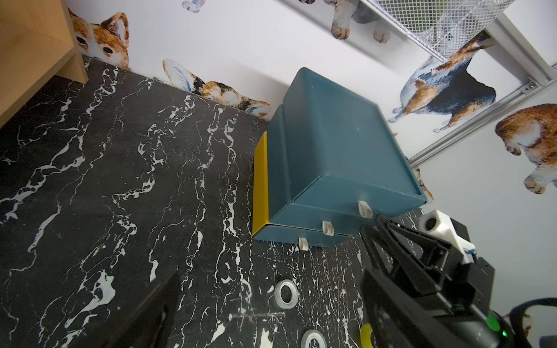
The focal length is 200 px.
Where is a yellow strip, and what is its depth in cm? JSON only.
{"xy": [260, 166], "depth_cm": 40.9}
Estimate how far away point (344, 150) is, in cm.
25.4
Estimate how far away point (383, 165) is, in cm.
27.9
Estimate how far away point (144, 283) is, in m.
0.272
